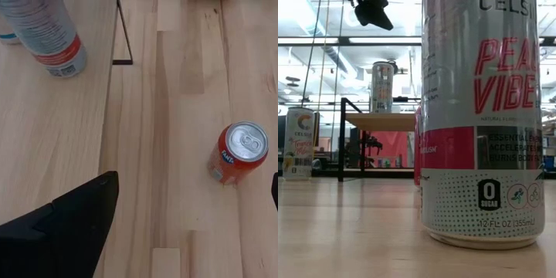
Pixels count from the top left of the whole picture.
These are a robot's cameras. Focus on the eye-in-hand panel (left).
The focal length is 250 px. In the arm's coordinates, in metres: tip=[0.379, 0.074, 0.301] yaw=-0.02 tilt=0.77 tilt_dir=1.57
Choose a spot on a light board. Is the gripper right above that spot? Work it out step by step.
Light board: pixel (4, 139)
Going straight down, the gripper lands at: (186, 235)
Offset right in the picture ≈ -0.209 m
Offset up in the picture ≈ 0.092 m
Picture right, in the arm's axes = (cos(yaw), sin(yaw)) = (cos(-0.02), sin(-0.02)) = (1.000, -0.020)
Picture up, in the arm's axes = (-sin(yaw), cos(yaw)) = (0.020, 1.000)
Move = offset right · picture right + offset up · picture up = -0.209 · (1.000, -0.020) + 0.092 · (0.020, 1.000) = (-0.207, 0.096) m
New position = tip + move = (0.379, 0.074) + (-0.207, 0.096) = (0.172, 0.170) m
Length of the move = √((-0.207)² + 0.096²) = 0.228 m
Lined up (within 0.02 m)? 0.228 ≥ 0.02, so no
